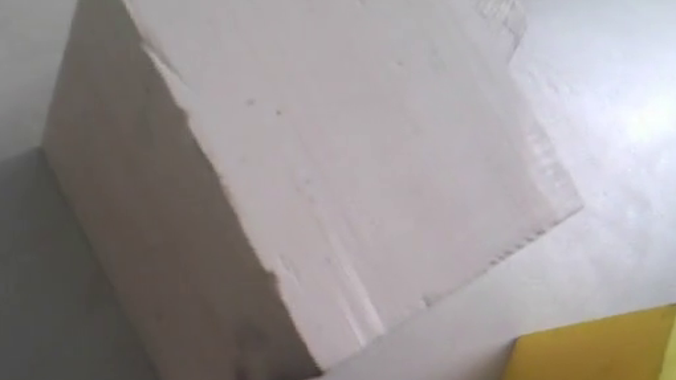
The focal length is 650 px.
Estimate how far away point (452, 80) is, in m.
0.134
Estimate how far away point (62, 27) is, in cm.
18.5
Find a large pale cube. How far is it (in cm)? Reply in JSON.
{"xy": [292, 158], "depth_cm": 11.0}
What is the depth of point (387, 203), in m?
0.117
